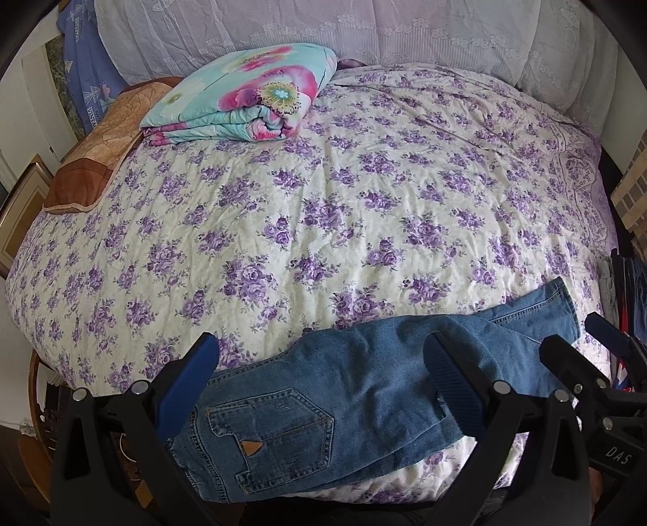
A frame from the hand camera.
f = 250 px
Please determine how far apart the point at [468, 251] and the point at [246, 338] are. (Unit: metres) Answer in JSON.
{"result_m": 0.335}
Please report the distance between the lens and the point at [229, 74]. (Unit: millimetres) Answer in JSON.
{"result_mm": 461}
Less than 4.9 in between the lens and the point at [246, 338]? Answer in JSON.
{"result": false}
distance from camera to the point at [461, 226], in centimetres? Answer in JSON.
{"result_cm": 35.7}
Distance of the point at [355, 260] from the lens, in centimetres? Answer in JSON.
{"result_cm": 33.8}
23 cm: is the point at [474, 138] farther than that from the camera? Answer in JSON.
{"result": true}
